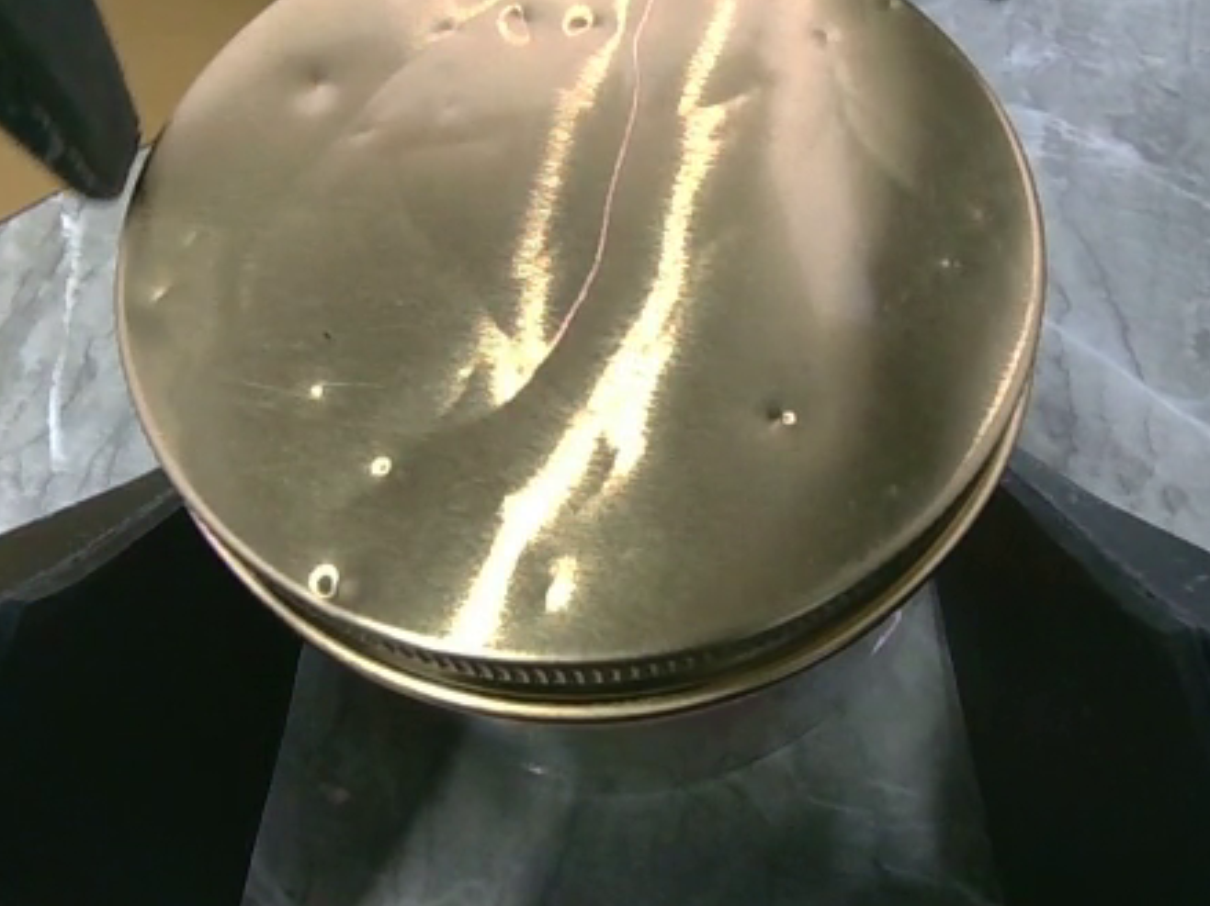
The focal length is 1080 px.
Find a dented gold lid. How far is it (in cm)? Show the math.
Location: (580, 282)
Endpoints: (119, 308), (1040, 308)
Size in pixels = 1040 - 119 = 921 px
Actual size ≈ 7.7 cm
Distance from the camera = focal length * actual size / size in pixels = 1080 * 7.7 / 921 = 9.0 cm
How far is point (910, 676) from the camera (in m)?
0.140
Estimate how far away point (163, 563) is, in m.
0.097
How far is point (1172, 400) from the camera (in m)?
0.158
